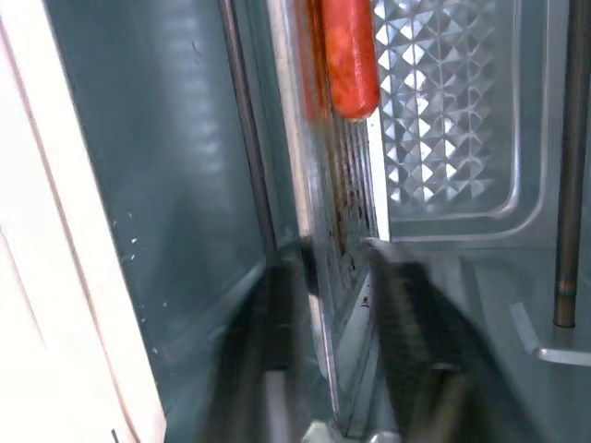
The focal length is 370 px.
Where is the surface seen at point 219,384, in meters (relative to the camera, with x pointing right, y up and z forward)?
(-0.012, -0.028, 0.061)

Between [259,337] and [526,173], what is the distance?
280 mm

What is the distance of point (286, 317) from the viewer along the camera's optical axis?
70mm

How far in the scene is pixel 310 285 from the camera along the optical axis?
0.089 m

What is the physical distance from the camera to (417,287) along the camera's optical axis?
0.232 ft

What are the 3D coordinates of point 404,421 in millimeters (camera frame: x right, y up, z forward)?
(21, -37, 67)

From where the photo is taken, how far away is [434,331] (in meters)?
0.064

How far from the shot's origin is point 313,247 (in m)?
0.088

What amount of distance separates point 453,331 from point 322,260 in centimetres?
3.8

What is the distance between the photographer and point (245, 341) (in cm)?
6.6

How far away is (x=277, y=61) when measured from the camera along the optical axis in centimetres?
8.1

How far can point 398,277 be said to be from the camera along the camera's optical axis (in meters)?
0.074

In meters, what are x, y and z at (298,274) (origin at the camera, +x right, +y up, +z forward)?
(0.002, -0.012, 0.085)

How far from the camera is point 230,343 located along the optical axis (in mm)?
66
